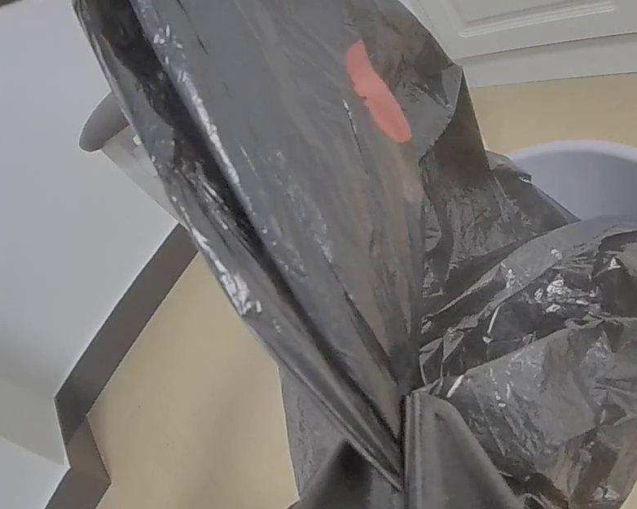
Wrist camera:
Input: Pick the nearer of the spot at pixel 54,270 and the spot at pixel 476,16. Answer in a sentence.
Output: Looking at the spot at pixel 54,270 and the spot at pixel 476,16, what sits nearer the lens is the spot at pixel 476,16.
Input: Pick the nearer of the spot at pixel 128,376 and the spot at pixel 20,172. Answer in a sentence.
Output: Looking at the spot at pixel 128,376 and the spot at pixel 20,172, what sits nearer the lens is the spot at pixel 20,172.
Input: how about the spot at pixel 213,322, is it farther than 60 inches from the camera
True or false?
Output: False
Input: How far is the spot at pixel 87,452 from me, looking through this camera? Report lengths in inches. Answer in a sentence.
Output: From the lens, the spot at pixel 87,452 is about 33.0 inches away.
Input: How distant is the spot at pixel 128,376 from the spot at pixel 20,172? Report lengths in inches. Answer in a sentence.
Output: The Euclidean distance from the spot at pixel 20,172 to the spot at pixel 128,376 measures 20.5 inches.
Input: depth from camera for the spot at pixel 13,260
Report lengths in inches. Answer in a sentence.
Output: The depth at the spot at pixel 13,260 is 34.0 inches.
